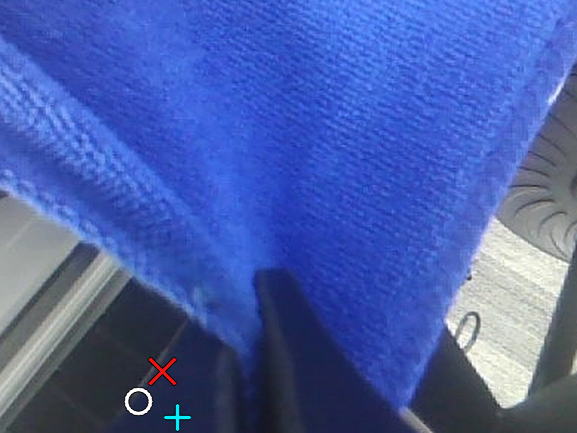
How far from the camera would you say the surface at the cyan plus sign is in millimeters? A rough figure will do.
Estimated at 81 mm.
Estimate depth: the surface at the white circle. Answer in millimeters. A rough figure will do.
It's about 85 mm away.
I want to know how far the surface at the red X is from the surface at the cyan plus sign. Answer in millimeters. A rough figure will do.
~10 mm
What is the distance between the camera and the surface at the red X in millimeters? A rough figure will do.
The camera is 90 mm from the surface at the red X.
